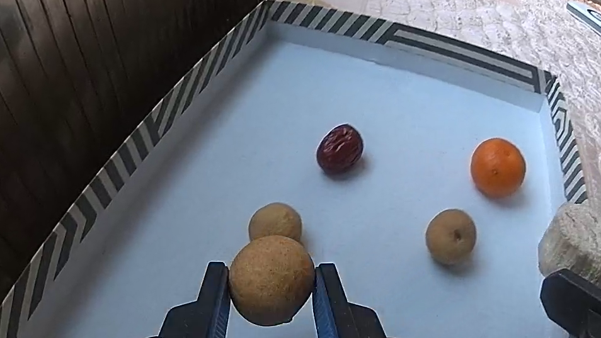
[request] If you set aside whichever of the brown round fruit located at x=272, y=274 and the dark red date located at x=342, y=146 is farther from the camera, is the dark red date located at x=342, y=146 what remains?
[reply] no
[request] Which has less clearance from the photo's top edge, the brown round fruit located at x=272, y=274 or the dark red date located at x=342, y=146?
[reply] the dark red date
